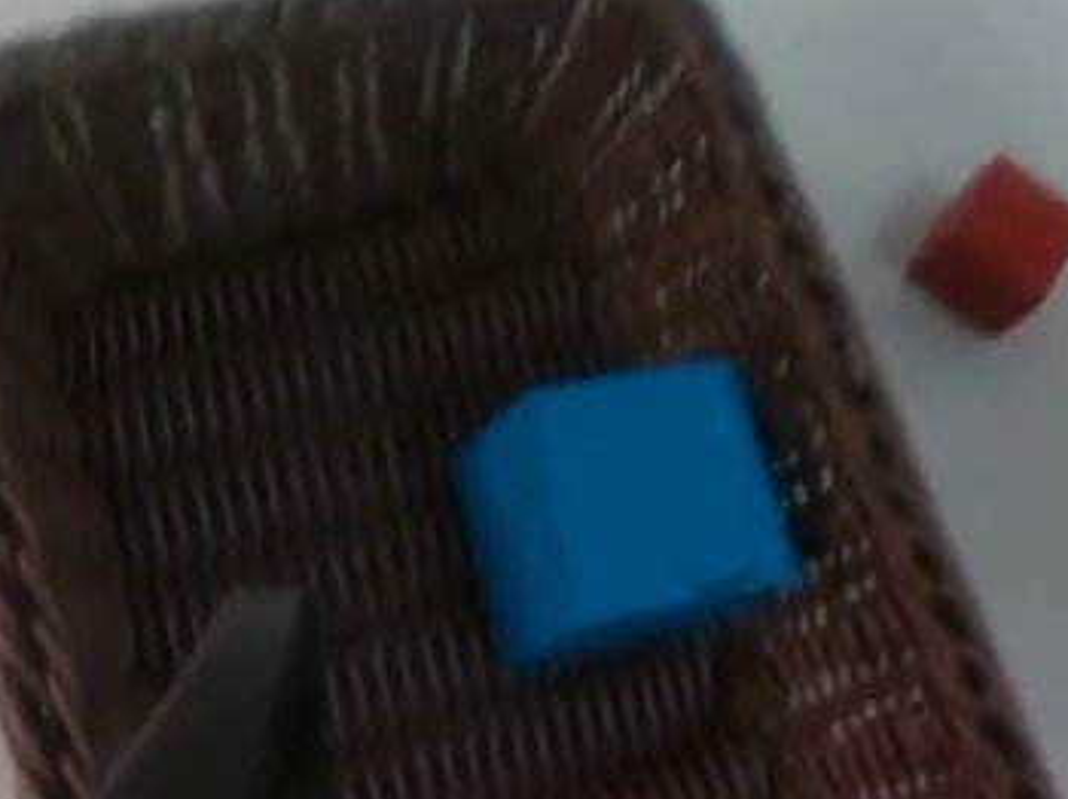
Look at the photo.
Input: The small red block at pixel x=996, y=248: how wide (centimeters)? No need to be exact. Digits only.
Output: 3
